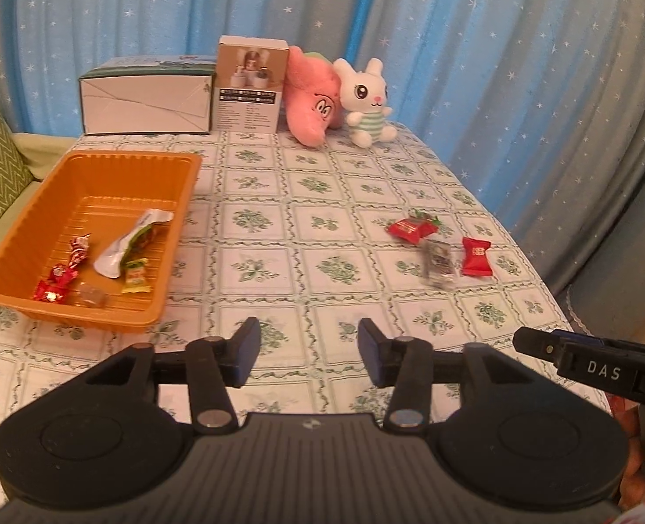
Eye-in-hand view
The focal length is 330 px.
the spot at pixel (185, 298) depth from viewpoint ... 32.3 cm
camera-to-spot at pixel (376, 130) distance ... 64.3 cm
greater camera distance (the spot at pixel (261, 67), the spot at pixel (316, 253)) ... the spot at pixel (261, 67)
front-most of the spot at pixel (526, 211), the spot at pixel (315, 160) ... the spot at pixel (315, 160)
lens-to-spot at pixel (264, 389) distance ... 27.7 cm
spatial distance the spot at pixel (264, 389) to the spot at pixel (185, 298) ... 12.8 cm
